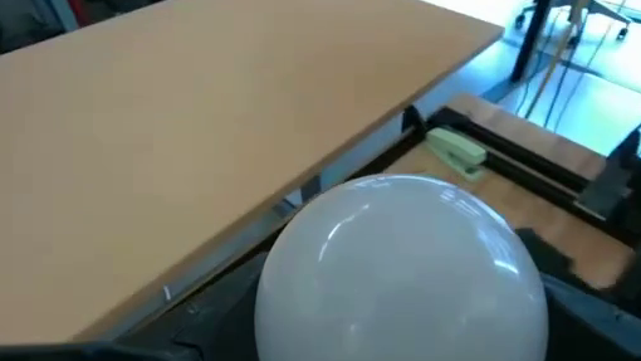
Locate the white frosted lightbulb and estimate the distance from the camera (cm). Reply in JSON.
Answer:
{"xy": [404, 292], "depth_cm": 6.7}

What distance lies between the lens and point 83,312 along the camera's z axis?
476 mm

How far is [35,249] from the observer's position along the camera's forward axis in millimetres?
543

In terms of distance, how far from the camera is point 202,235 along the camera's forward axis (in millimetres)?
548

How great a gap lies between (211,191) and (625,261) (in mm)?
621

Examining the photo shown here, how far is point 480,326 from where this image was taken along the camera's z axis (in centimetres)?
6.5

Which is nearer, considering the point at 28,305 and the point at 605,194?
the point at 28,305

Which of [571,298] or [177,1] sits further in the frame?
[177,1]

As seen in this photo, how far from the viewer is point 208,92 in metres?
0.786

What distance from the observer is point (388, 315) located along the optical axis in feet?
0.219

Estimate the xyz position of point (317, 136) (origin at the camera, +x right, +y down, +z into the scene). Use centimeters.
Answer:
(-0.5, -7.2, 68.4)

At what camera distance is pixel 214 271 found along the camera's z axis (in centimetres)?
57.4

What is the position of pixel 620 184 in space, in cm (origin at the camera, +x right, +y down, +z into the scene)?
(49.0, 0.6, 64.0)

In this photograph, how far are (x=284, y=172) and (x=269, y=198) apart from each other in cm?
5.2

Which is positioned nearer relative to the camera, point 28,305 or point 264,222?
point 28,305

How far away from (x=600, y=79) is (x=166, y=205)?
1.956 m

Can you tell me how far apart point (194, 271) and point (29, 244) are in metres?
0.218

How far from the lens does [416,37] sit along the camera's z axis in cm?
91.6
